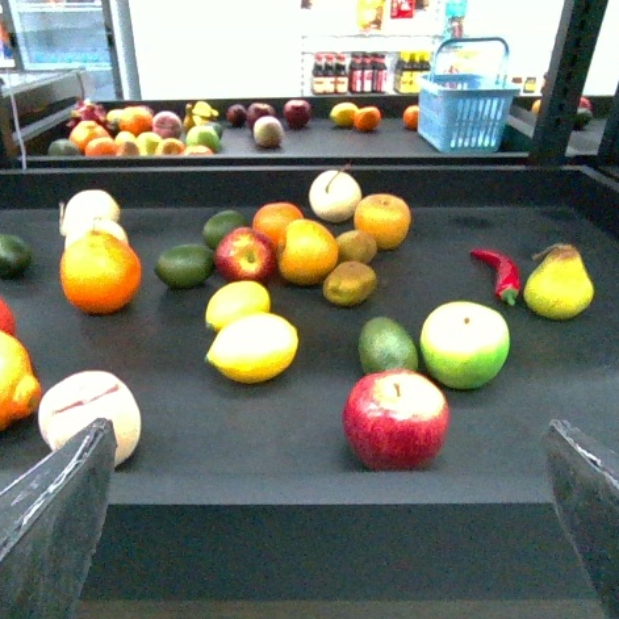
Is the lemon less than 0.97 m away from the gripper tips or not?
yes
I'm aiming for the green apple at (465,343): left or right from here?
right
Lateral shift needed to align the end effector with the red apple at (396,418), in m?
right by 0.077
From the jaws, how far left or right is the avocado, in m?
right by 0.097
What is the projected distance from the fingertips to the avocado along the approach direction, in m?
0.364
